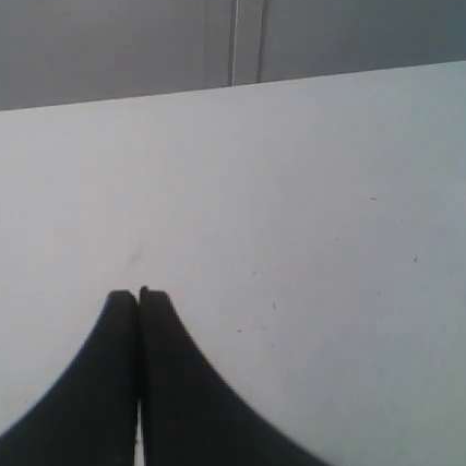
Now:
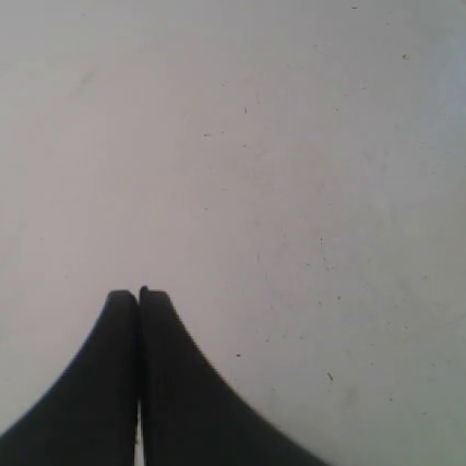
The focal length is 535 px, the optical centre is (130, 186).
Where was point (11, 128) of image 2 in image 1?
[69, 310]
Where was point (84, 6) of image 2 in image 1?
[132, 174]
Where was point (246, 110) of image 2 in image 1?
[272, 309]
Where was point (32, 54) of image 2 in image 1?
[87, 226]
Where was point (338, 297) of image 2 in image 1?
out of view
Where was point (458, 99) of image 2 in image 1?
[460, 315]
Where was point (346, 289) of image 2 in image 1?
out of view
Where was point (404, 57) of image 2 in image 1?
[414, 261]
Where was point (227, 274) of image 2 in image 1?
out of view
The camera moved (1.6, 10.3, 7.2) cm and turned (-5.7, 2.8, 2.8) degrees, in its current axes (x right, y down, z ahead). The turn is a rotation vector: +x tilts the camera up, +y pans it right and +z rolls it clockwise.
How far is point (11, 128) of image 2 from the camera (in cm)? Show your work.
In image 1: (69, 310)
Lens distortion: small
With the camera's turn undone = (69, 310) rotated by (5.7, -2.8, -2.8) degrees = (48, 259)
Disparity in y = 259 - 128 = 131 px
Pixels from centre = 259 - 186 = 73 px
Depth = (focal length * move down - pixels from centre * move ahead) / disparity = (535 * 10.3 - 73 * 7.2) / 131 = (5510.5 - 525.6) / 131 = 4984.9 / 131 = 38.1 cm
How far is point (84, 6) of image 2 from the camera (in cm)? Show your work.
In image 1: (132, 174)
Lens distortion: small
With the camera's turn undone = (132, 174) rotated by (5.7, -2.8, -2.8) degrees = (104, 121)
Disparity in y = 121 - 6 = 115 px
Pixels from centre = 121 - 186 = -65 px
Depth = (focal length * move down - pixels from centre * move ahead) / disparity = (535 * 10.3 - (-65) * 7.2) / 115 = (5510.5 - (-468)) / 115 = 5978.5 / 115 = 52.0 cm
